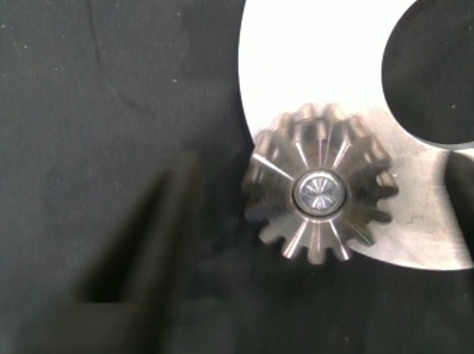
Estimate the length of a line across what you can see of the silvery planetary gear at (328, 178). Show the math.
True span ~ 3.7 cm
Edge pixels: (261, 222), (380, 145)
Span in the image = sqrt((380 - 261)**2 + (222 - 145)**2) = 142 px
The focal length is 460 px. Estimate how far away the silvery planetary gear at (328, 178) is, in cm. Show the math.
Distance from the camera = focal length * true span / span in the image = 460 * 3.7 / 142 = 12.0 cm
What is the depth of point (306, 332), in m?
0.179
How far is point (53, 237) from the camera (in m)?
0.172
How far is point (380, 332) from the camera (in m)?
0.177
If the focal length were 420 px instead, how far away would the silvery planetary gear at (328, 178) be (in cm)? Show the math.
Distance from the camera = focal length * true span / span in the image = 420 * 3.7 / 142 = 10.9 cm
